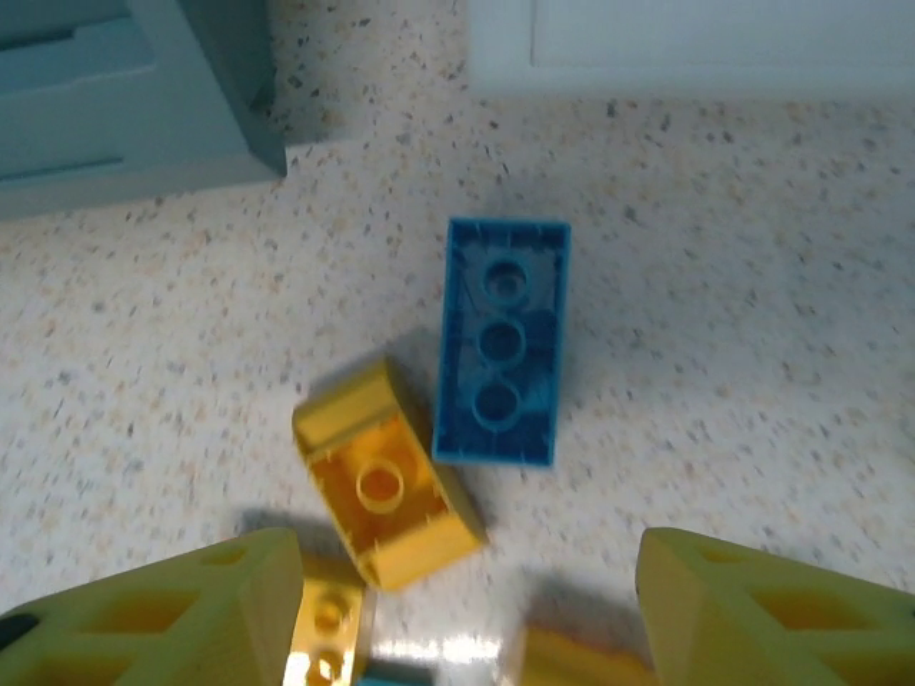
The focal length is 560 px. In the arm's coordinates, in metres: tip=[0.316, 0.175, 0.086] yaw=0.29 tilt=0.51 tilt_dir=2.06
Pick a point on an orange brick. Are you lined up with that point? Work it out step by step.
Orange brick: at (386, 479)
Where the gripper would land: (495, 473)
Offset right in the picture ≈ -0.028 m
Offset up in the picture ≈ 0.002 m
Picture right, in the arm's axes = (cos(yaw), sin(yaw)) = (cos(0.29), sin(0.29)) = (0.958, 0.286)
Picture up, in the arm's axes = (-sin(yaw), cos(yaw)) = (-0.286, 0.958)
Move = offset right × picture right + offset up × picture up = -0.028 × (0.958, 0.286) + 0.002 × (-0.286, 0.958) = (-0.027, -0.006) m
Target = tip + move = (0.316, 0.175) + (-0.027, -0.006) = (0.289, 0.169) m
Distance to move = √((-0.027)² + (-0.006)²) = 0.028 m
Lined up (within 0.02 m)? 0.028 ≥ 0.02, so no
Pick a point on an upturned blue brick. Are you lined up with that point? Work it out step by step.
Upturned blue brick: at (501, 340)
Where the gripper would land: (495, 473)
Offset right in the picture ≈ 0.003 m
Offset up in the picture ≈ 0.039 m
Picture right, in the arm's axes = (cos(yaw), sin(yaw)) = (cos(0.29), sin(0.29)) = (0.958, 0.286)
Picture up, in the arm's axes = (-sin(yaw), cos(yaw)) = (-0.286, 0.958)
Move = offset right × picture right + offset up × picture up = 0.003 × (0.958, 0.286) + 0.039 × (-0.286, 0.958) = (-0.008, 0.038) m
Target = tip + move = (0.316, 0.175) + (-0.008, 0.038) = (0.308, 0.213) m
Distance to move = √((-0.008)² + 0.038²) = 0.039 m
Lined up (within 0.02 m)? 0.039 ≥ 0.02, so no
